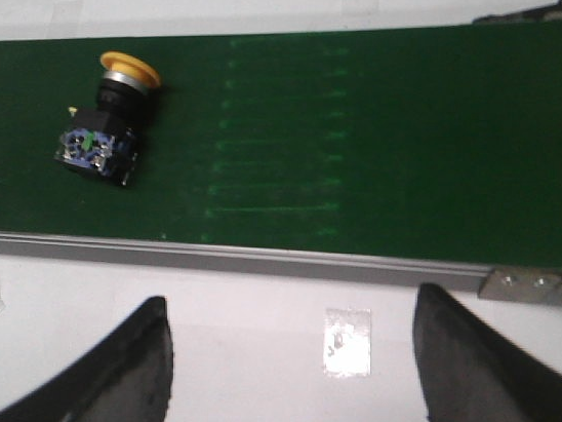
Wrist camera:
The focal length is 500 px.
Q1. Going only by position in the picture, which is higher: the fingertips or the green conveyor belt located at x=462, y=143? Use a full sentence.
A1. In the picture, the green conveyor belt located at x=462, y=143 appears higher than the fingertips.

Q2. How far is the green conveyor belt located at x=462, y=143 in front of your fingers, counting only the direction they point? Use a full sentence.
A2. The approach depth from the fingertips to the green conveyor belt is about 174 mm.

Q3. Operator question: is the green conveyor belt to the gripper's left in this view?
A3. No.

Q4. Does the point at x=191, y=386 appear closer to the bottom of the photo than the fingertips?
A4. Yes.

